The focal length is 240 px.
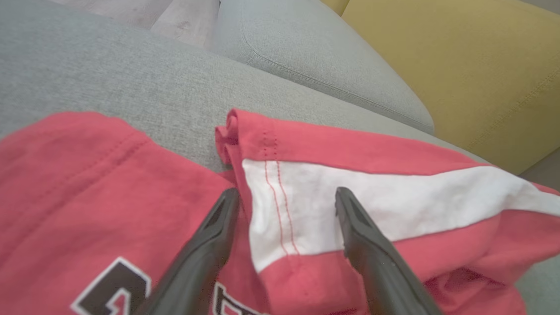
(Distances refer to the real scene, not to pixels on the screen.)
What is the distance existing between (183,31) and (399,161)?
132.2cm

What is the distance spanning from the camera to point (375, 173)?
0.411 feet

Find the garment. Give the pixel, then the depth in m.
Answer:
(414, 195), 0.118 m

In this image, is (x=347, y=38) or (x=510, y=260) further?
(x=347, y=38)

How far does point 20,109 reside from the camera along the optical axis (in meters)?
0.109

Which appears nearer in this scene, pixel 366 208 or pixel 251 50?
pixel 366 208

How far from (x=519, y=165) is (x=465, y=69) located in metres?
0.311

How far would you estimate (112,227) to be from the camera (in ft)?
0.247

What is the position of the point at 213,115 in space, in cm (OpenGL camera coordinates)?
(-4.4, 2.7, -16.4)

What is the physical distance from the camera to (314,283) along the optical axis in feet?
0.277

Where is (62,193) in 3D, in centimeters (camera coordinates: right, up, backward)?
(-6.7, -1.1, -7.3)

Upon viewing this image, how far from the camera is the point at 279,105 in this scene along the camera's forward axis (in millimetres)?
218

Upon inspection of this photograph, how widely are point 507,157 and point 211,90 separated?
77.9 centimetres

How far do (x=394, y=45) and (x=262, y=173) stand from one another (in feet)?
3.375

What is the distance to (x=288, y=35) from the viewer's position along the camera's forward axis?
1.707 ft

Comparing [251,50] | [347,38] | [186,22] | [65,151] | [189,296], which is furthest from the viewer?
[186,22]

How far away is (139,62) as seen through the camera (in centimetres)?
17.9

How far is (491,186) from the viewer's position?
0.132 metres
